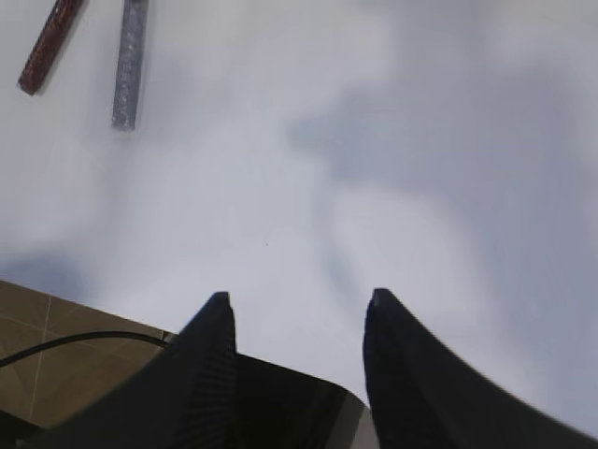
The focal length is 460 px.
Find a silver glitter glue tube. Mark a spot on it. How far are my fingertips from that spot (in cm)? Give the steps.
Where the fingertips would meet: at (296, 302), depth ≈ 12.1 cm
Silver glitter glue tube: at (135, 18), depth ≈ 34.8 cm
Forward = object depth - fingertip depth = 34.8 - 12.1 = 22.7 cm
Right of the fingertips ≈ -12.3 cm
Down from the fingertips ≈ -16.7 cm
Total distance = √(forward² + right² + down²) = √(22.7² + (-12.3)² + (-16.7)²) = 30.7 cm
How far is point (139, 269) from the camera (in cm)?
35.4
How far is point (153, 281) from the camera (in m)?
0.351
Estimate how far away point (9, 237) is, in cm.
38.3
